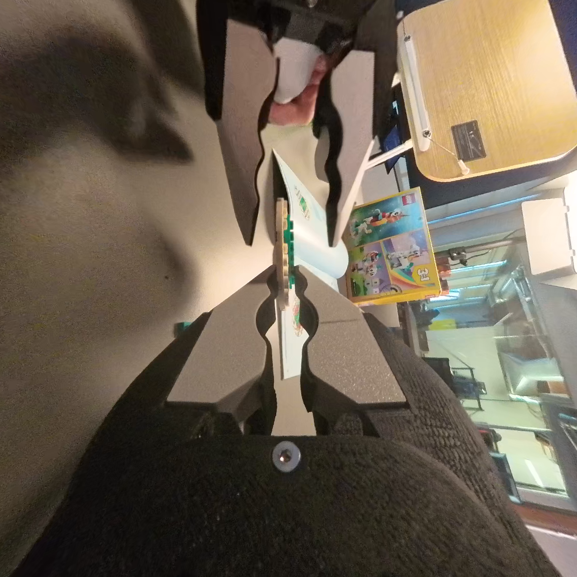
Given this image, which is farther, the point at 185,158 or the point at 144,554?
the point at 185,158

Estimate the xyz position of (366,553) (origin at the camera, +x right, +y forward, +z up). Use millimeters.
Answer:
(12, 39, -42)

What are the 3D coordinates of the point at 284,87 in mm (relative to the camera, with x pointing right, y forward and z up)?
(-3, 161, 133)

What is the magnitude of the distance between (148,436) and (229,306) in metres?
0.051

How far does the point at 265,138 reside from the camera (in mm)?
261

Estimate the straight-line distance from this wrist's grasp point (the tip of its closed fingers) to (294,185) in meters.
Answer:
0.159

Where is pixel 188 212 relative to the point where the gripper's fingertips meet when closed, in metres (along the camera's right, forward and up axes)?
(-0.063, 0.002, 0.035)

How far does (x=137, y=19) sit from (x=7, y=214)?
148 millimetres

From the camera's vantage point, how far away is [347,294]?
1.425ft

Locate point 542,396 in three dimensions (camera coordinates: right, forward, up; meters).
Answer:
(4.495, 4.277, -1.904)

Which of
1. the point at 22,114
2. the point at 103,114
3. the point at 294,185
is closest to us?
the point at 22,114

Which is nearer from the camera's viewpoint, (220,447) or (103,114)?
(220,447)

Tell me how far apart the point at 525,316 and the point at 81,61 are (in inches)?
272.21

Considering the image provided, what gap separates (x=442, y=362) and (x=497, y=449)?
3.442 metres

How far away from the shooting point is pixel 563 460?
12.810ft

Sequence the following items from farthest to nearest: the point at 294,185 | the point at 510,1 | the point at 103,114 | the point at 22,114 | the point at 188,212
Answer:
the point at 510,1
the point at 294,185
the point at 188,212
the point at 103,114
the point at 22,114

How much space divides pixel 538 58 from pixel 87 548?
709mm

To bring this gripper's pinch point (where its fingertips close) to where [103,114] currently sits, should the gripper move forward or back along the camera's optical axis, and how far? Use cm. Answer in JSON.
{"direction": "back", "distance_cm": 3.4}

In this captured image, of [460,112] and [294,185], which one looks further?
[460,112]

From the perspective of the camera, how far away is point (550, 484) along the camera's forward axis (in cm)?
407.5

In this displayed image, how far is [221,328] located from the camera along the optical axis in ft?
0.291

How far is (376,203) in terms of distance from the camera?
452 mm

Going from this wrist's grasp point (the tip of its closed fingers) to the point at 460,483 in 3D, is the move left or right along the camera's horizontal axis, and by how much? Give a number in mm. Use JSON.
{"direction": "right", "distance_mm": 35}

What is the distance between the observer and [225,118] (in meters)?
0.120

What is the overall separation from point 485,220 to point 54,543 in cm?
593.8

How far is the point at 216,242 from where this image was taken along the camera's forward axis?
0.172 m

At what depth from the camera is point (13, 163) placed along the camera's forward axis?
0.291 feet
